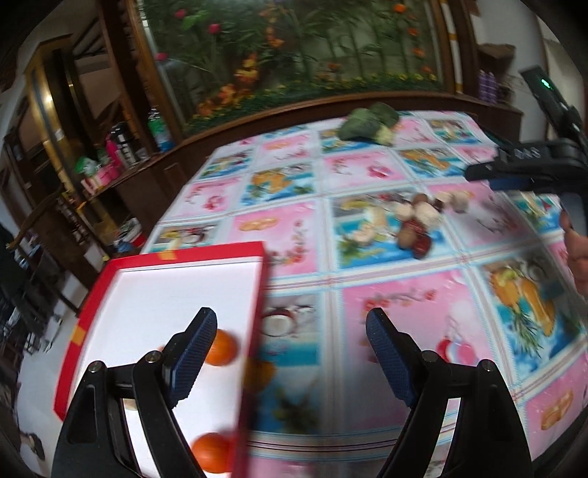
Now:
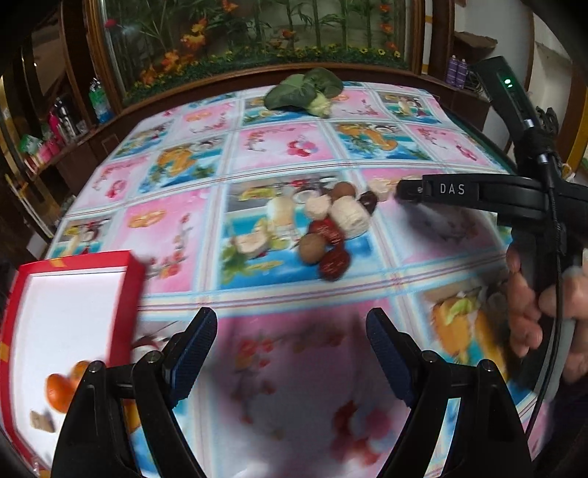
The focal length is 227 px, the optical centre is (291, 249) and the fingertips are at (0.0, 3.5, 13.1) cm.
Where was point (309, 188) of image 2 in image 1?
[393, 200]
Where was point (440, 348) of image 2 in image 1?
[498, 301]
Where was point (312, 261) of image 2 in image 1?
[408, 247]
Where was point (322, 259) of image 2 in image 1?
[415, 245]
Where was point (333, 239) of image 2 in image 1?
[420, 232]
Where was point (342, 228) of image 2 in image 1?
[425, 224]
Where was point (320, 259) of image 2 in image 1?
[413, 245]
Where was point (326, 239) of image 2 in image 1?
[415, 232]
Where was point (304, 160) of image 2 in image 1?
[384, 180]
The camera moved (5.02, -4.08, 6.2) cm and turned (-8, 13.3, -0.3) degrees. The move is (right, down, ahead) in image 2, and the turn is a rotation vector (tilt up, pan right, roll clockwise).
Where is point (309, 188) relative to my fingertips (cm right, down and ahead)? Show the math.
In image 1: (393, 200)
Lens distortion: too large to triangulate
Depth by eye ≈ 21.7 cm
Right of the camera ≈ 1.8 cm
Down from the camera ≈ -6.0 cm
Offset = (right, down, depth) − fingertips = (1.8, -6.0, 21.7) − (0.0, 3.5, 13.1) = (1.8, -9.5, 8.6) cm
Between the fingers? no
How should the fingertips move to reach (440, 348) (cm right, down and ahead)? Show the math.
In image 1: (498, 301)
Lens distortion: large, but it has little effect on this depth
Without the rotation = (498, 301) rotated by (8, -13.3, 0.3) degrees = (414, 264)
Shift in y = 264 − 348 = -84 px
Pixels from centre = 264 − 249 = 15 px
Depth = (focal length × move down − pixels from centre × move ahead) / shift = (227 × (-4.08) − 15 × 6.2) / (-84) = (-926.16 − 93) / (-84) = -1019.16 / (-84) = 12.1 cm
Right of the camera ≈ 10.2 cm
Down from the camera ≈ 6.8 cm
Offset = (right, down, depth) − fingertips = (10.2, 6.8, 12.1) − (0.0, 3.5, 13.1) = (10.2, 3.3, -1.0) cm
Between the fingers? no
